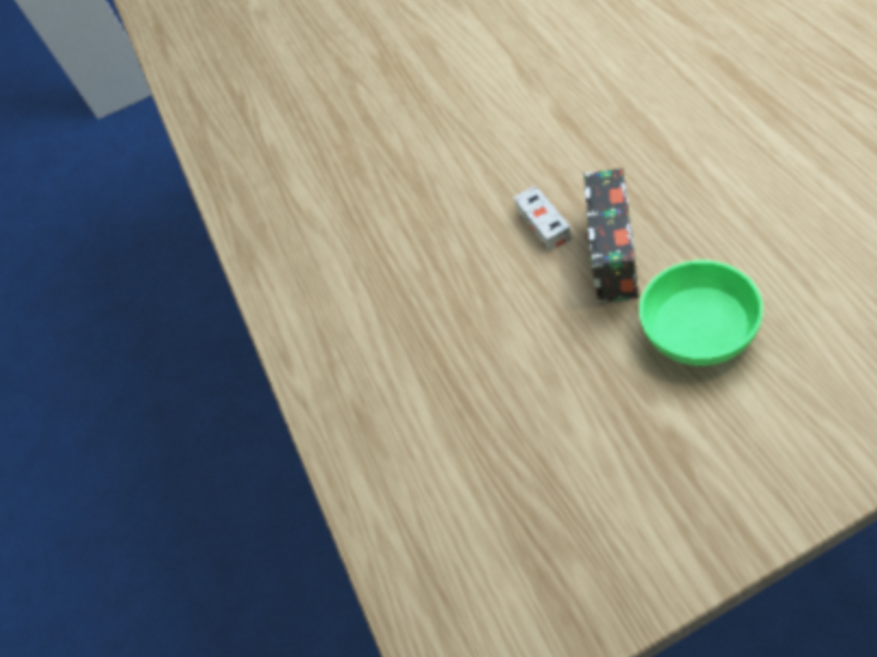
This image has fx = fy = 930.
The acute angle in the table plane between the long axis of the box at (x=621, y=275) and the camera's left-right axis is 88 deg.
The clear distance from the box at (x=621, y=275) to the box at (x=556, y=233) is 2.3 cm.
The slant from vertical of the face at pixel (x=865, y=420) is 90 deg.
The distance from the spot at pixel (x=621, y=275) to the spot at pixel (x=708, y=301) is 9.9 cm.
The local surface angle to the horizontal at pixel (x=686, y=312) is 0 deg.
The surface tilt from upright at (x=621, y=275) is 0 deg.
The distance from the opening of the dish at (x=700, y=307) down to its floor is 2.9 cm.
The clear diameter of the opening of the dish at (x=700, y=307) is 11.8 cm.
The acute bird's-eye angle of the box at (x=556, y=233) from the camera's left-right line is 64 deg.
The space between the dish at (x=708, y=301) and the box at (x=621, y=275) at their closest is 1.4 cm.
